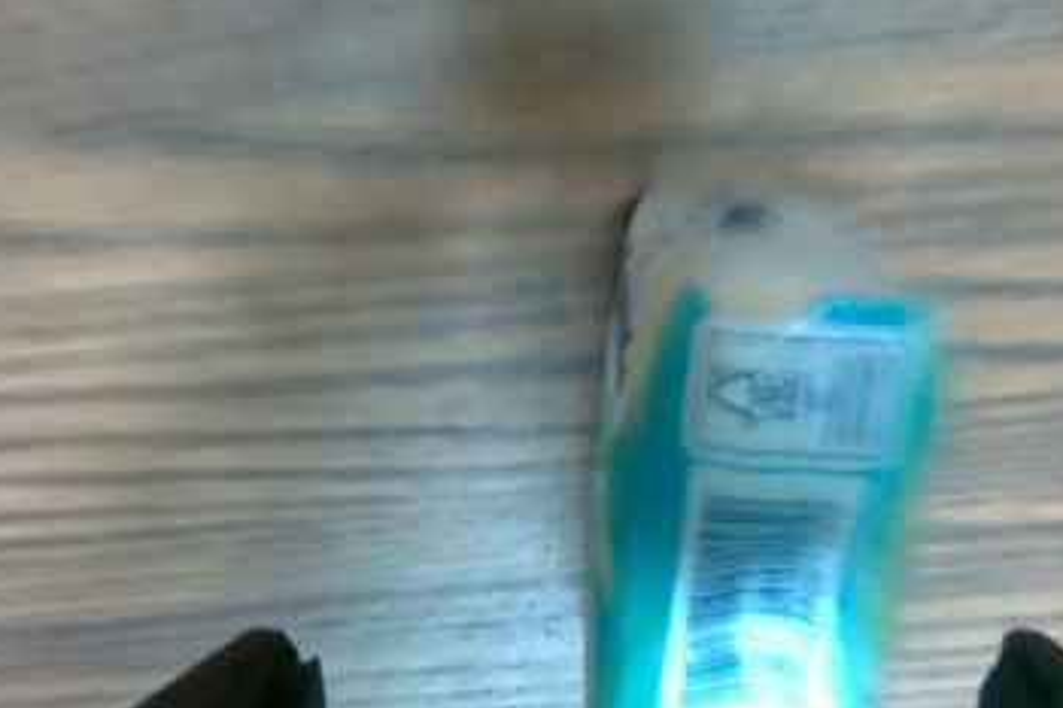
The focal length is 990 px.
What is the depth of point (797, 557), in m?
0.094
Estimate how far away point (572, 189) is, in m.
0.135
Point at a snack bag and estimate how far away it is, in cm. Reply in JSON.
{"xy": [772, 350], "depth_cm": 8.6}
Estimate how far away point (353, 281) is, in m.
0.137
